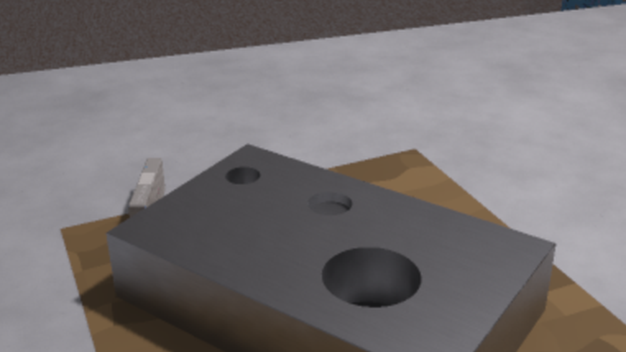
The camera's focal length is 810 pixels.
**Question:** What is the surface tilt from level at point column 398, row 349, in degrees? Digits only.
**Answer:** 0

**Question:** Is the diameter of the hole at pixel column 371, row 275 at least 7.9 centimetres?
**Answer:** no

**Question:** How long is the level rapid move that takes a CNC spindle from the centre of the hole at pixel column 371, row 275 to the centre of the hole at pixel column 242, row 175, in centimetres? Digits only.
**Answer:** 12.2

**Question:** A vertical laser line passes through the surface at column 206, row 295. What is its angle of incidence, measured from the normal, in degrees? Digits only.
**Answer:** 90

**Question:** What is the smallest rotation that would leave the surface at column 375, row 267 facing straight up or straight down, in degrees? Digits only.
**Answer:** 90

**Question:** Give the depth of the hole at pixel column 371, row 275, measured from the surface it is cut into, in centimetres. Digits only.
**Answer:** 3.6

